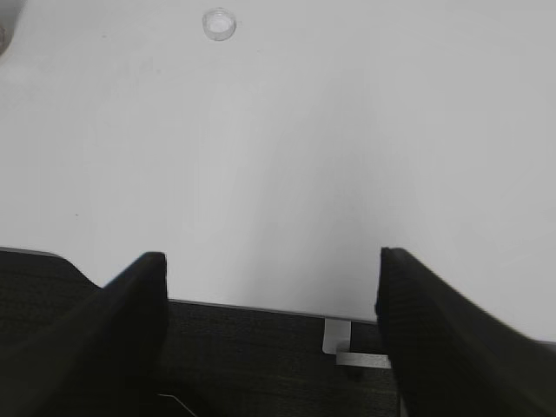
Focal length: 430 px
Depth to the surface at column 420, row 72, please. 0.395 m
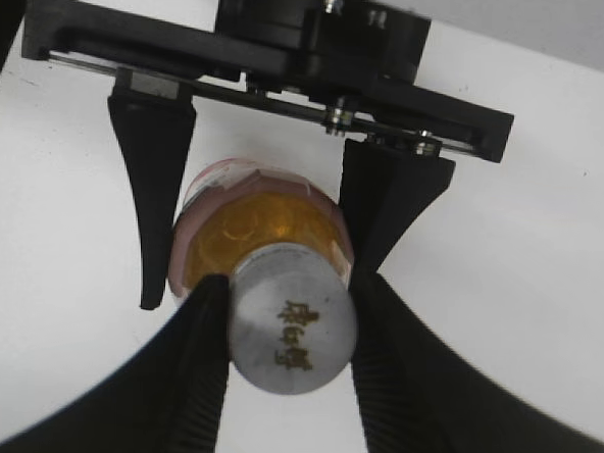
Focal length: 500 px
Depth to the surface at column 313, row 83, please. 0.137 m
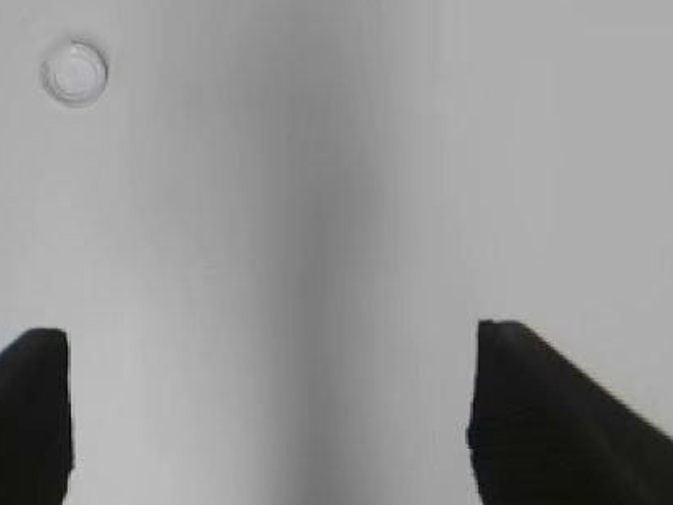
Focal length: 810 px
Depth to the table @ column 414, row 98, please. 0.406 m
